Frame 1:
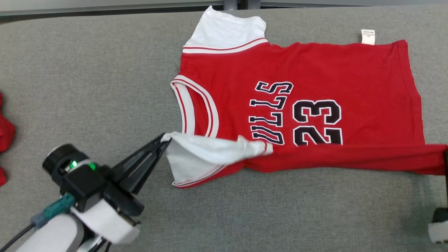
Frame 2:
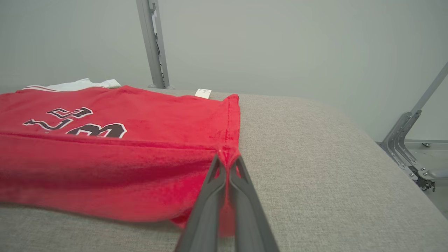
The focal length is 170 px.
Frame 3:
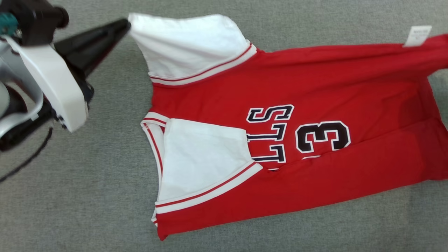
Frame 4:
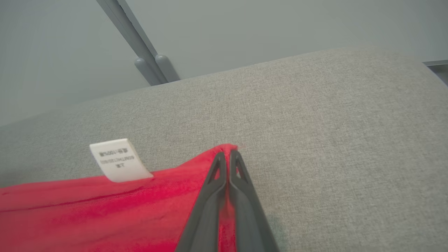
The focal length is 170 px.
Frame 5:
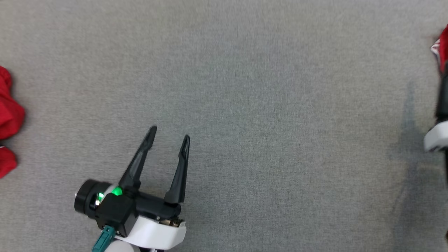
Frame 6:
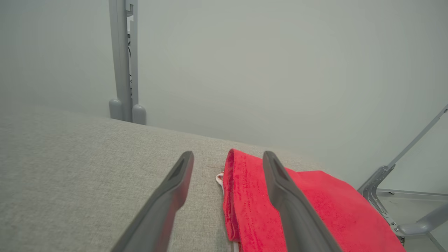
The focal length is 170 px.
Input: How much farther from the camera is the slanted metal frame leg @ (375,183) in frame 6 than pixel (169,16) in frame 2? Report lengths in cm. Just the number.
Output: 20.6
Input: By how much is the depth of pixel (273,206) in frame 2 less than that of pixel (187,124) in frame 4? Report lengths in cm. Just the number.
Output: 5.0
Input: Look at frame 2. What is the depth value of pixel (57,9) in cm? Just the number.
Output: 51.3
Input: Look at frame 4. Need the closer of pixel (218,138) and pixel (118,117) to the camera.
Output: pixel (218,138)
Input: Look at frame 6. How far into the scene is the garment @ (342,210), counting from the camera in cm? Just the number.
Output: 18.2
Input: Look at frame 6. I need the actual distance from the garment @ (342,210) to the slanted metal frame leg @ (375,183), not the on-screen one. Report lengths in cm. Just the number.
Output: 76.7
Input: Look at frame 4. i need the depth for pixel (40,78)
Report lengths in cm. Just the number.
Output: 55.7
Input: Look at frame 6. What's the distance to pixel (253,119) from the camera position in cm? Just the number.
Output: 57.5
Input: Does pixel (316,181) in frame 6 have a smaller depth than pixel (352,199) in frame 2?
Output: No.
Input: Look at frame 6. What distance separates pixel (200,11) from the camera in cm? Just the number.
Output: 40.7
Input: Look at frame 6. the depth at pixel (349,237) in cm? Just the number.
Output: 16.4
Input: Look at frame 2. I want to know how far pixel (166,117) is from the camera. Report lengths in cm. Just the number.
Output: 25.0
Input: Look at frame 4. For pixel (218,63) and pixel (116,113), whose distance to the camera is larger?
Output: pixel (218,63)
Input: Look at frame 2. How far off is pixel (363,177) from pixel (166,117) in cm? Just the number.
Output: 26.4
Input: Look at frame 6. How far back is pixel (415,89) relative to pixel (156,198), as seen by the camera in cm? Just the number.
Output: 44.3
